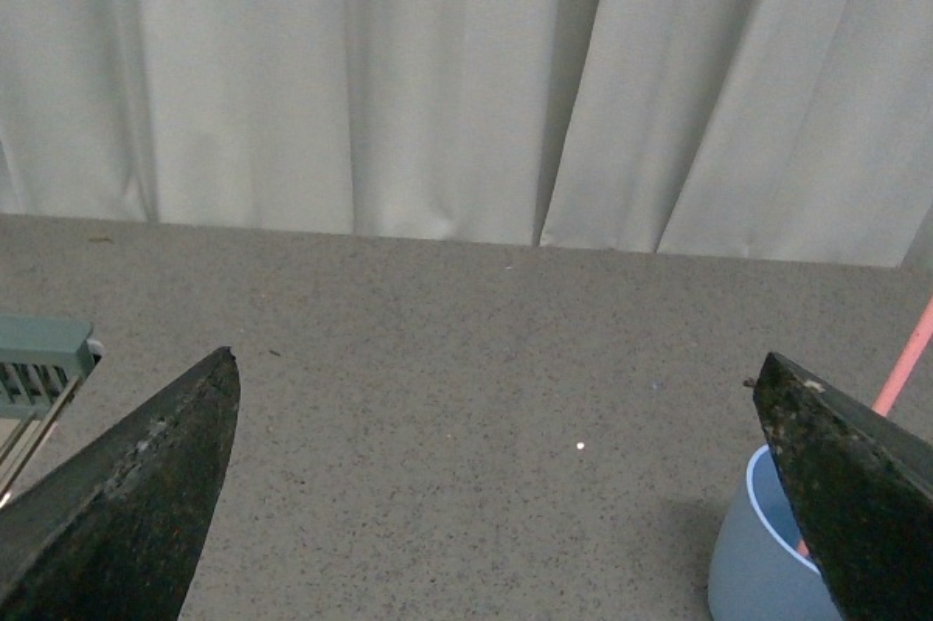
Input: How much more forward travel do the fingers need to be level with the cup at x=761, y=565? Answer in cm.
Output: 9.8
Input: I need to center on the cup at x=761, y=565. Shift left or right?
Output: right
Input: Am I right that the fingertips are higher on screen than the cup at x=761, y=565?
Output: yes
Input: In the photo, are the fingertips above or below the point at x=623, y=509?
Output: above
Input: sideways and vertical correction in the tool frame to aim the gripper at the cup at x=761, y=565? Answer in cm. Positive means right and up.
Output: (14.3, -19.8)
